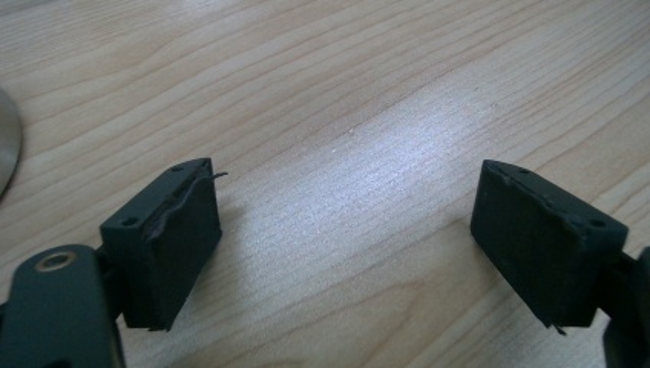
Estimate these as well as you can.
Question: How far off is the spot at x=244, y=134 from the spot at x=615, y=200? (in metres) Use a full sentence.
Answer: Measured in 3D, the distance from the spot at x=615, y=200 to the spot at x=244, y=134 is 0.127 meters.

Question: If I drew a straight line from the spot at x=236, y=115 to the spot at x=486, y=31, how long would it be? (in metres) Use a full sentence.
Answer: The spot at x=236, y=115 and the spot at x=486, y=31 are 0.112 meters apart.

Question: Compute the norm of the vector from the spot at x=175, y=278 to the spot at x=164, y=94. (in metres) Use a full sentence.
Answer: In the real scene, the spot at x=175, y=278 and the spot at x=164, y=94 are separated by 0.082 meters, point to point.

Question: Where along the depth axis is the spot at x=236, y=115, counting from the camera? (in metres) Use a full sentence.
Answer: The depth of the spot at x=236, y=115 is 0.121 meters.

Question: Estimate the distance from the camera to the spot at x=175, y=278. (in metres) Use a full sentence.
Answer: The spot at x=175, y=278 is at a depth of 0.070 meters.

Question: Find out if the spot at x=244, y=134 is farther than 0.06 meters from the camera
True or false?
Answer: true

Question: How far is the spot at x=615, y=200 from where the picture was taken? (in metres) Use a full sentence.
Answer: The depth of the spot at x=615, y=200 is 0.110 meters.

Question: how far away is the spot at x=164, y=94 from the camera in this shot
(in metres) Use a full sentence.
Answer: The spot at x=164, y=94 lies at roughly 0.125 meters from the camera.

